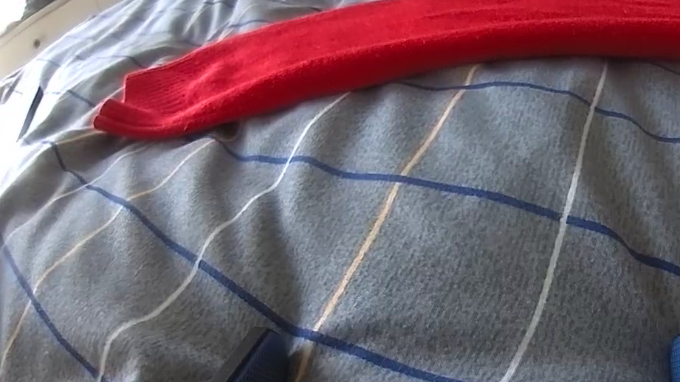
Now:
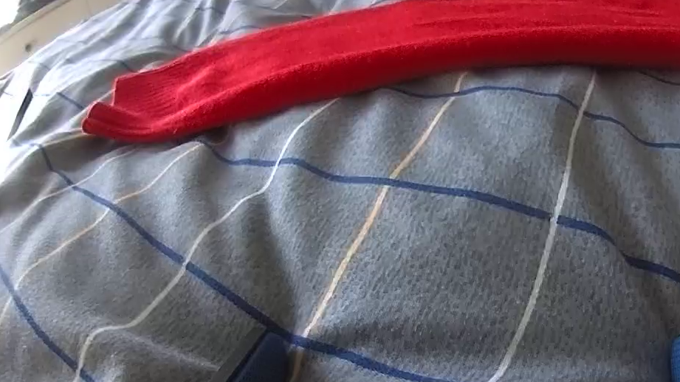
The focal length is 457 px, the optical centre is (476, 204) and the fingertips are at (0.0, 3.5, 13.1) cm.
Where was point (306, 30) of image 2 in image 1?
[314, 24]
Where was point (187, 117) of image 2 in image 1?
[197, 114]
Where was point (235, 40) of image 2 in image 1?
[244, 34]
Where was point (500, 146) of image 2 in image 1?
[510, 144]
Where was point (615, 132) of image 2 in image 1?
[627, 129]
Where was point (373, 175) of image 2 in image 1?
[383, 172]
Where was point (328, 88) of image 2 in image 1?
[338, 83]
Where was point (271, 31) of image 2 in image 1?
[280, 25]
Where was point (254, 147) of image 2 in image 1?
[265, 145]
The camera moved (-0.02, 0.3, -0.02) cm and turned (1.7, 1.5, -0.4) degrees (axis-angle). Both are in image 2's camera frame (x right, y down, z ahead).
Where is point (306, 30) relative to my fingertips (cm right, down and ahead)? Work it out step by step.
Same point in image 1: (314, 24)
Lens distortion: too large to triangulate
Depth ≈ 21.7 cm
Right of the camera ≈ -9.0 cm
Down from the camera ≈ -9.2 cm
From the fingertips = (right, down, depth) − fingertips = (-9.0, -9.2, 21.7) − (0.0, 3.5, 13.1) = (-9.0, -12.7, 8.6) cm
Would closing now pinch that exact spot? no
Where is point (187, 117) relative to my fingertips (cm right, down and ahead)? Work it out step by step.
Same point in image 1: (197, 114)
Lens distortion: too large to triangulate
Depth ≈ 17.4 cm
Right of the camera ≈ -13.1 cm
Down from the camera ≈ -3.9 cm
From the fingertips = (right, down, depth) − fingertips = (-13.1, -3.9, 17.4) − (0.0, 3.5, 13.1) = (-13.1, -7.4, 4.3) cm
Would closing now pinch that exact spot? no
